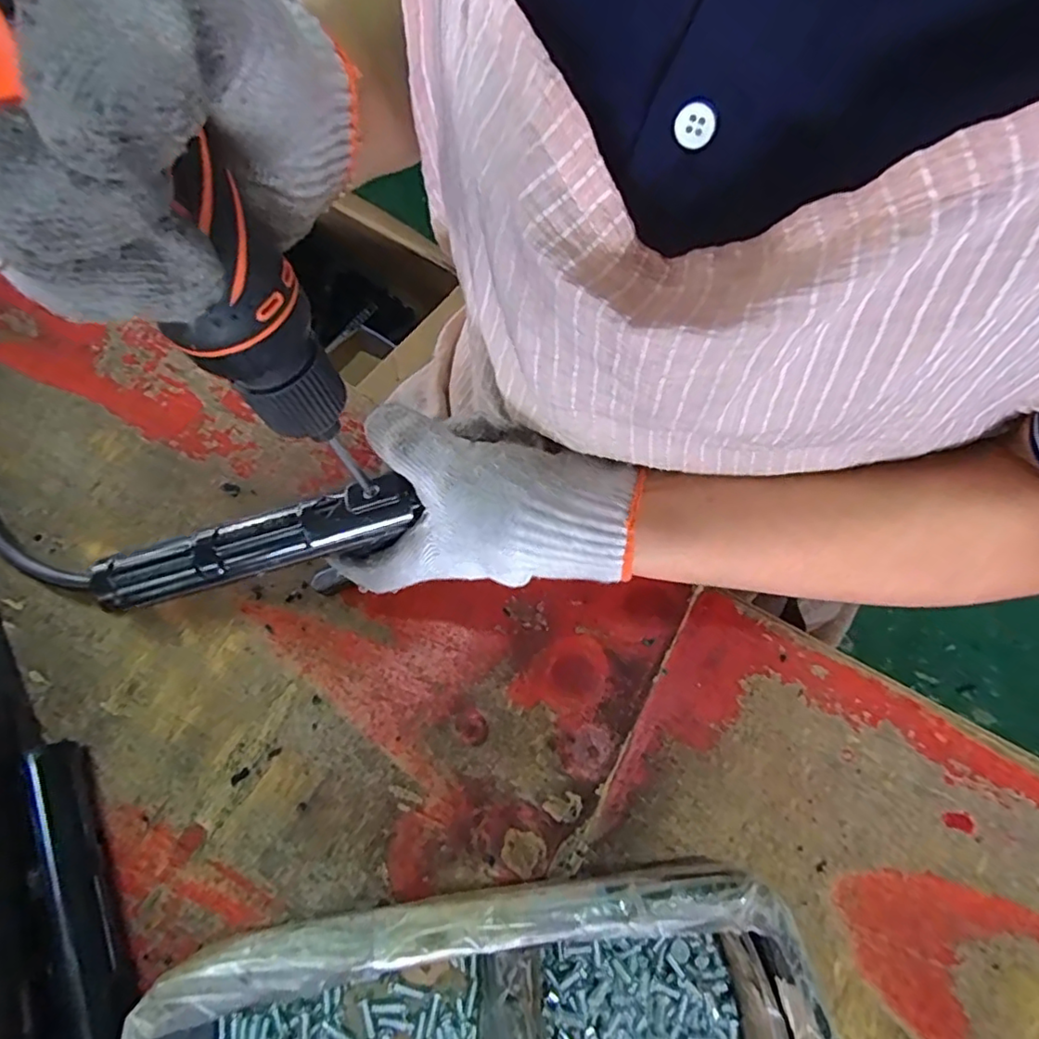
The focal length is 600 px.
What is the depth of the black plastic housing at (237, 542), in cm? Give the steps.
Edges: (97, 599), (420, 501)
Actual size ≈ 16.0 cm
Size in pixels = √((420 - 97)² + (599 - 501)²) = 338 px
Depth = focal length × actual size / size in pixels = 600 × 16.0 / 338 = 28.4 cm
